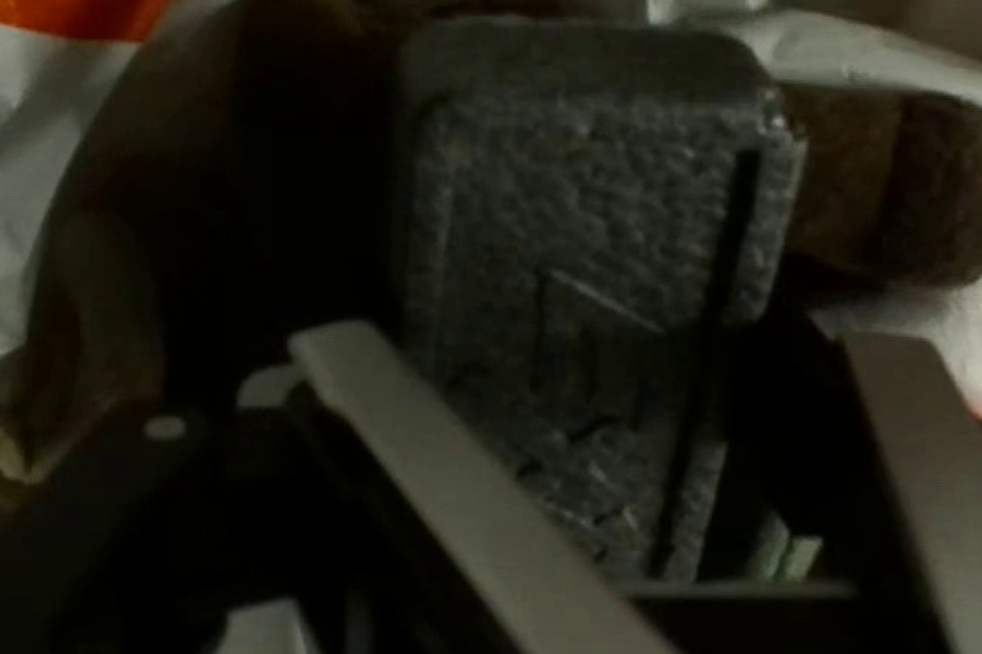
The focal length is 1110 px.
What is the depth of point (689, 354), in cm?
14.4
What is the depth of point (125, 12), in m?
0.165
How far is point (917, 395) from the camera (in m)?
0.121
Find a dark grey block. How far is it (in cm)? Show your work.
Pixel: (600, 154)
Opposite edges: (400, 285), (759, 309)
Size in pixels = sqrt((759 - 400)^2 + (309 - 285)^2) = 360 px
Real size: about 4.5 cm
Distance from the camera = focal length * real size / size in pixels = 1110 * 4.5 / 360 = 13.9 cm
